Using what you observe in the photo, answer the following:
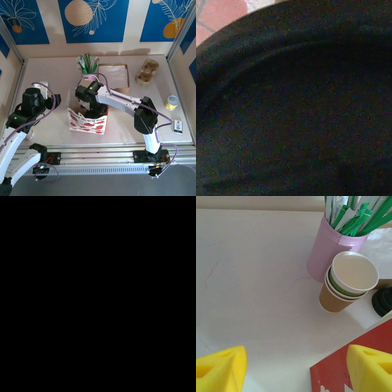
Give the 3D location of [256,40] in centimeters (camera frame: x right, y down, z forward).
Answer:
(-0.7, -1.0, 6.3)

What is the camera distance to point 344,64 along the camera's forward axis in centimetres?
6.3

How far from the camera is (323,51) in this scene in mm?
66

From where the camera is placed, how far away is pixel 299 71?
65 millimetres

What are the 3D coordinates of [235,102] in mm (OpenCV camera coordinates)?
(-11, 1, 68)

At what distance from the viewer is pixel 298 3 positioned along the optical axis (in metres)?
0.067

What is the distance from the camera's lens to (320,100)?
0.058m

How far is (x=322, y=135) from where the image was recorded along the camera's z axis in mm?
53

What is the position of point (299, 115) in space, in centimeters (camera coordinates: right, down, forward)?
(0.1, 0.3, 5.7)

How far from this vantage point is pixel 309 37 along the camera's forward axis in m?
0.062

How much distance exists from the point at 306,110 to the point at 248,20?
2.3cm

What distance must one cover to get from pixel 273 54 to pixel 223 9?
13.1 centimetres

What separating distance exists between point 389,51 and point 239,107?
3.1cm

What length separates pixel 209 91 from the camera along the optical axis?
2.87 inches

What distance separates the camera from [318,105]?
2.27 inches

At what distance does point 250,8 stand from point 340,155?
148mm
